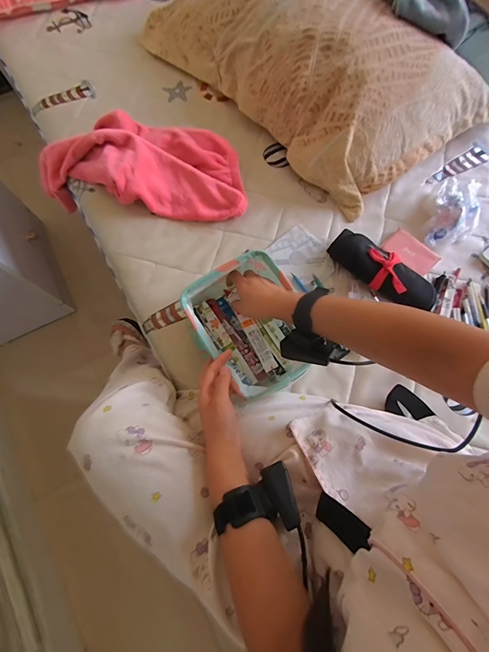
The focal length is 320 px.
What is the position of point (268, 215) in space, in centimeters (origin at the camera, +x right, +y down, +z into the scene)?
(5.1, -23.5, 68.2)

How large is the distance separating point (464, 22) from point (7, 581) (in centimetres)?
152.5

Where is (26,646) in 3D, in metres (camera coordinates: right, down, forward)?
(-0.494, 0.726, 0.725)

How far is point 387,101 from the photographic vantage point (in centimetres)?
59.3

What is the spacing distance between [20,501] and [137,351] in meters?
0.530

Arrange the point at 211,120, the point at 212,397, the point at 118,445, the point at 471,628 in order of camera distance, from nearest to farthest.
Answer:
the point at 471,628 < the point at 118,445 < the point at 212,397 < the point at 211,120

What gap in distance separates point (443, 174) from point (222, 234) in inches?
19.87

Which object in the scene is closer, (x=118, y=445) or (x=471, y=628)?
(x=471, y=628)

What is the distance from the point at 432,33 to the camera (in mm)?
615

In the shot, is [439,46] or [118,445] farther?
[439,46]

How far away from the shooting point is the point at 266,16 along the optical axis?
2.156ft

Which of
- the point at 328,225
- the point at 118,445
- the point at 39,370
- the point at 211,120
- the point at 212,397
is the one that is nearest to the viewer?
the point at 118,445

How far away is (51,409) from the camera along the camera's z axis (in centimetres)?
108.4

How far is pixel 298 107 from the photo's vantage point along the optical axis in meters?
0.630

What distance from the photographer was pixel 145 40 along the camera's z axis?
0.806 m

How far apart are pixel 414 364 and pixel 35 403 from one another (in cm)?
113.9

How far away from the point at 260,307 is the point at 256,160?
428 millimetres

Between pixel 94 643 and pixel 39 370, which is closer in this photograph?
pixel 94 643

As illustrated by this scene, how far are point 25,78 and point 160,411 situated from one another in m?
0.889

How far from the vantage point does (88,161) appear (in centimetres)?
65.5

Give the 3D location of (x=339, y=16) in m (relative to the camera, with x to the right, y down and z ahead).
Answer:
(0.180, -0.589, 0.608)

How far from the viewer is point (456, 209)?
63.0cm

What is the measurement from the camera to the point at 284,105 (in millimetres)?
650
